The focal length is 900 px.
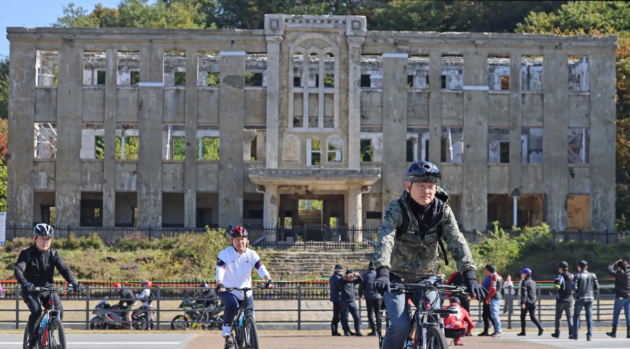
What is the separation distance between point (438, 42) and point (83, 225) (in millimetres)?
22884

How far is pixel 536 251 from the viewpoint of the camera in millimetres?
42750

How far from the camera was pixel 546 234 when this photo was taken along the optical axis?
4400 centimetres

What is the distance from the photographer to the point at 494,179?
50.1 metres

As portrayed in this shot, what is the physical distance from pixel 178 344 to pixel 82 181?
108 feet

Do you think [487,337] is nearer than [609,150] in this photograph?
Yes

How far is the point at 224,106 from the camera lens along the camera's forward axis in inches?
1933

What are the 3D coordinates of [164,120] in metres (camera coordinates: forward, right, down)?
(49.16, -8.22, -2.92)

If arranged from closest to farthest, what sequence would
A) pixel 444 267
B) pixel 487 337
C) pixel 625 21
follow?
pixel 487 337
pixel 444 267
pixel 625 21

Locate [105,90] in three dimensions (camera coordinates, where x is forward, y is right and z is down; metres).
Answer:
(48.97, -11.37, -4.56)

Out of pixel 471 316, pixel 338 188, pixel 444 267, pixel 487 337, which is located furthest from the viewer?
pixel 338 188

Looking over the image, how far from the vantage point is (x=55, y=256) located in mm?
12852

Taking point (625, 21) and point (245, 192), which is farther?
point (625, 21)

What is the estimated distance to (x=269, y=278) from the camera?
12.4 meters

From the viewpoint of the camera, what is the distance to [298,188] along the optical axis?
49062 millimetres

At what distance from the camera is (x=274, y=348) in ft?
57.4

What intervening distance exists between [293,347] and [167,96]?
33588 mm

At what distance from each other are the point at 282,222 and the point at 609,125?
19230 millimetres

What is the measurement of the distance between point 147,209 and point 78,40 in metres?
9.96

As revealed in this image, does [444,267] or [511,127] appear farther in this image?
[511,127]

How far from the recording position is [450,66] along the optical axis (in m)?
55.6

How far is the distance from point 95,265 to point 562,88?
27.3 m

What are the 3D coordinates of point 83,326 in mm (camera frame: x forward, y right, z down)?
(24547, -6286, 4124)
